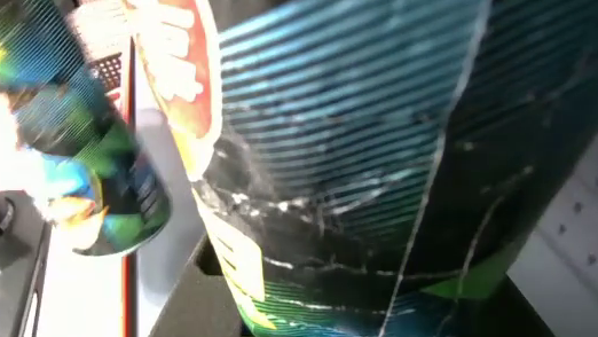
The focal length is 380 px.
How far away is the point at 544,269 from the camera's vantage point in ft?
0.858

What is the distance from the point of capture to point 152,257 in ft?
0.943

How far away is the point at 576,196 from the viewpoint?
247mm

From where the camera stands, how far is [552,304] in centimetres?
24.3

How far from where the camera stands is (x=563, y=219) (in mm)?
261

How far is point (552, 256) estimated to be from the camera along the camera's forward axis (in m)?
0.267

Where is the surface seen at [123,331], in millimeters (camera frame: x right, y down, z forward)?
(-118, 109, 249)

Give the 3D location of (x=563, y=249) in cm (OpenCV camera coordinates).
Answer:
(19.1, 5.8, 26.4)

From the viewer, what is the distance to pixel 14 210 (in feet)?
1.581

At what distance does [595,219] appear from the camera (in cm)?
23.7

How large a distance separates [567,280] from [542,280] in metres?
0.016

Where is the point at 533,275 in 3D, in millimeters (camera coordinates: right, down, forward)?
(167, 76, 261)

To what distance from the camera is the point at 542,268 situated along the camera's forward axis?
26.2 centimetres
